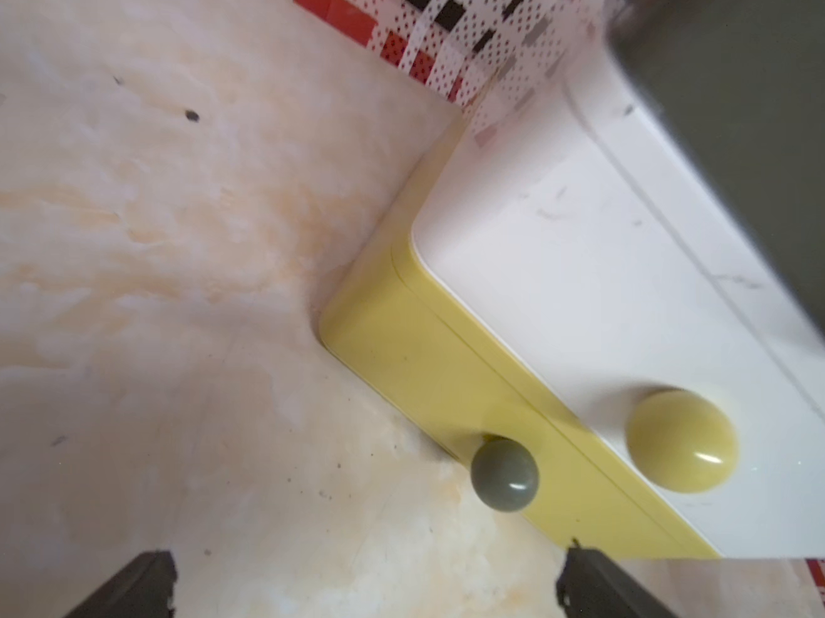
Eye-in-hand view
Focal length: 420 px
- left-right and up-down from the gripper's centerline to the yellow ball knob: 9.2 cm to the right, 0.4 cm up.
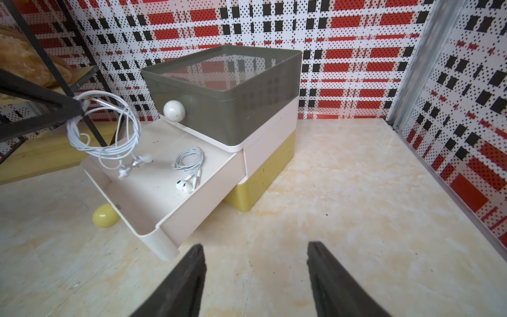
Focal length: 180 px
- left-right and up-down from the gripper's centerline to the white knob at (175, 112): 11.4 cm to the left, 2.7 cm up.
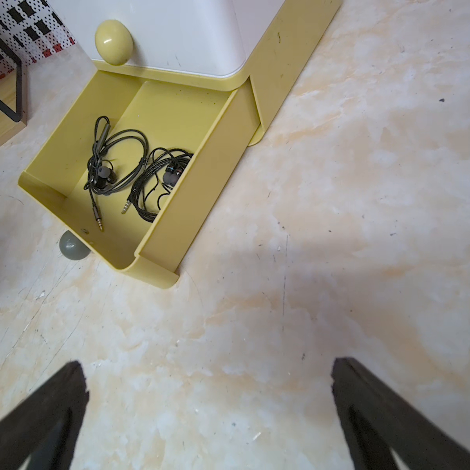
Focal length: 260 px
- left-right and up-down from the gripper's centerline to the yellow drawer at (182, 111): 3.2 cm to the left, 6.7 cm up.
